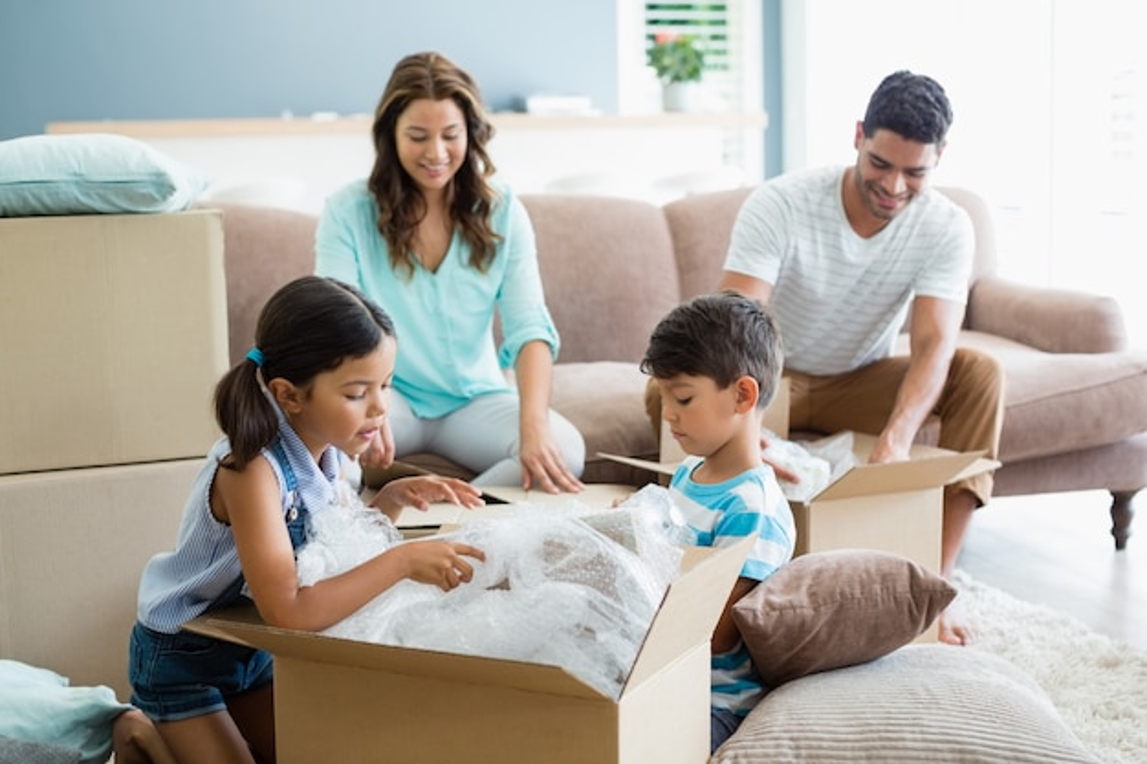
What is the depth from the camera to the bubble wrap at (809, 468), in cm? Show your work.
Opposite edges: (767, 458), (857, 459)
True size parallel to the image plane ≈ 16.3 cm
Apparent size = √((857 - 767)² + (459 - 458)²) = 90 px
Focal length ≈ 1410 px
Depth = focal length × true size / apparent size = 1410 × 16.3 / 90 = 255.4 cm
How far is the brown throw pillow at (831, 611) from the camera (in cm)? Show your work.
Opposite edges: (743, 645), (956, 589)
True size parallel to the image plane ≈ 27.4 cm
Apparent size = √((956 - 743)² + (645 - 589)²) = 220 px
Depth = focal length × true size / apparent size = 1410 × 27.4 / 220 = 175.6 cm
